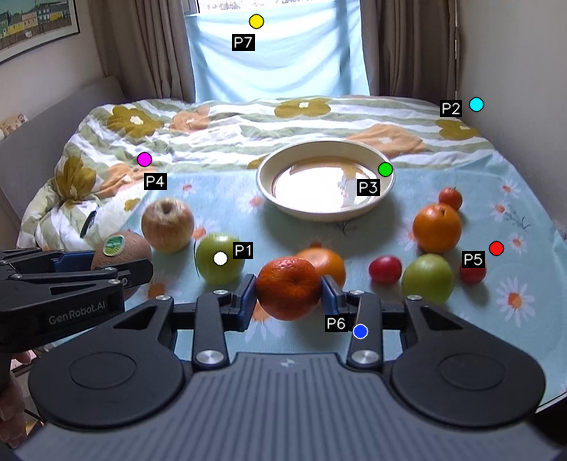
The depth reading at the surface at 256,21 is 50.7 inches.
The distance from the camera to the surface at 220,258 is 10.3 inches.
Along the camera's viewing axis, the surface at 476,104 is 39.6 inches out.
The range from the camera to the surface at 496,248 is 10.3 inches.
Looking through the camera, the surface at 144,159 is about 39.7 inches away.
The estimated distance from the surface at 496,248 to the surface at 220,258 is 13.5 inches.
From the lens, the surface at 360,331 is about 2.8 inches away.
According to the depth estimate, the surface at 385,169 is 14.7 inches from the camera.
